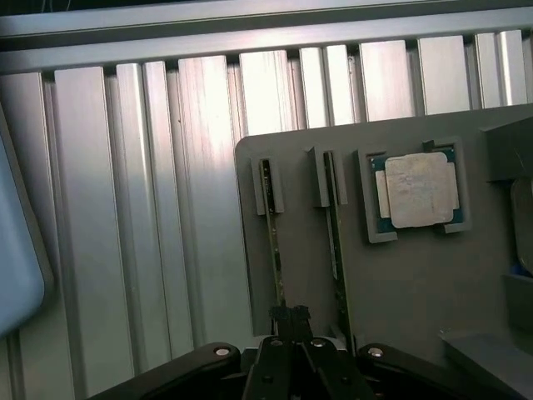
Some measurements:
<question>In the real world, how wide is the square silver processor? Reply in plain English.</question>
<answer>roughly 4.2 cm</answer>
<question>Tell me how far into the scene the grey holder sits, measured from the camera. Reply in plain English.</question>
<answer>That's 20.8 cm.</answer>
